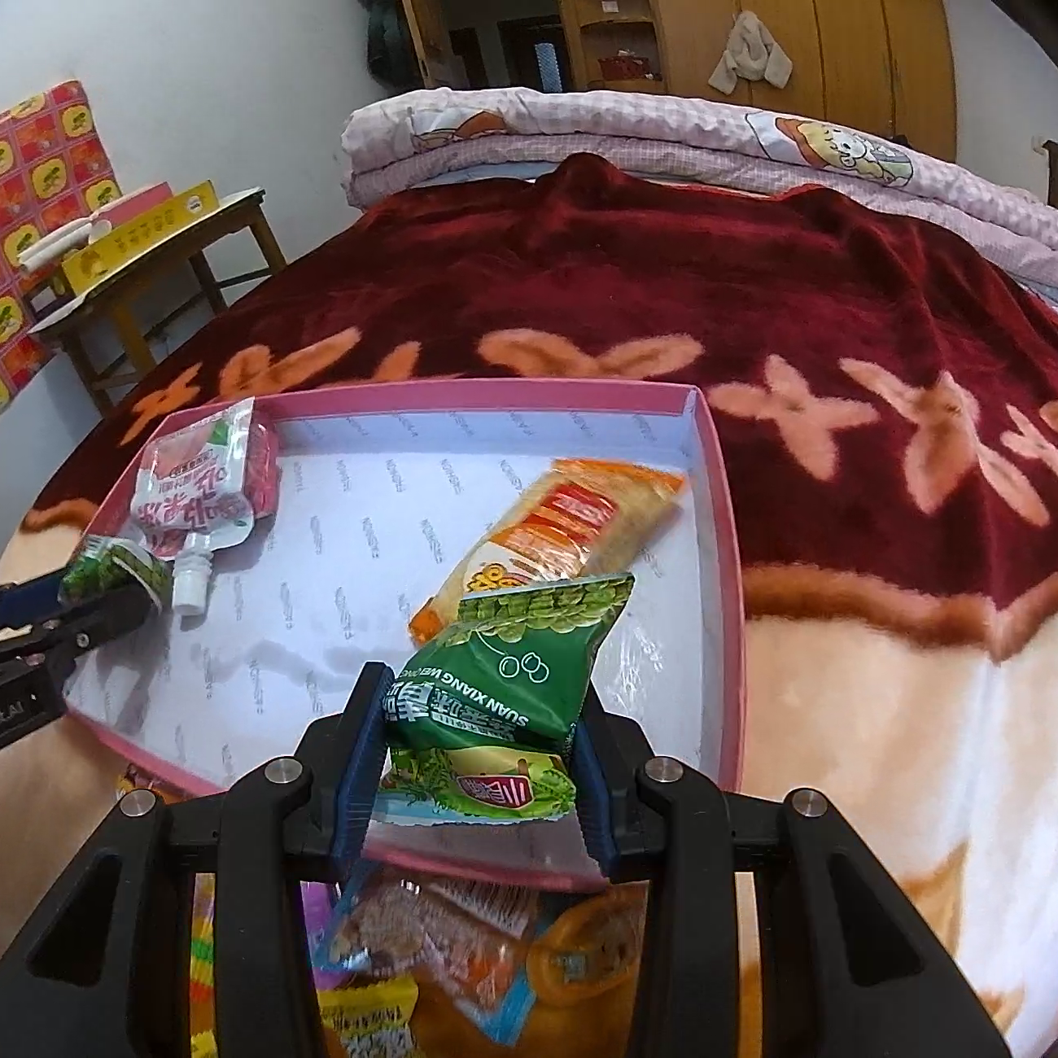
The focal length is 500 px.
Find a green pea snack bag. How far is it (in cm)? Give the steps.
Location: (483, 710)
Endpoints: (403, 669), (578, 716)
Apparent size = √((578 − 403)² + (716 − 669)²) = 181 px
Real size ≈ 3.7 cm
Depth = focal length × real size ÷ apparent size = 500 × 3.7 ÷ 181 = 10.2 cm
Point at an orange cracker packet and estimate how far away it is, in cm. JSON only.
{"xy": [587, 516], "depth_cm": 16.0}
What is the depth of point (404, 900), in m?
0.097
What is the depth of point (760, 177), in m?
0.573
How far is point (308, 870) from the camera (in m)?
0.060
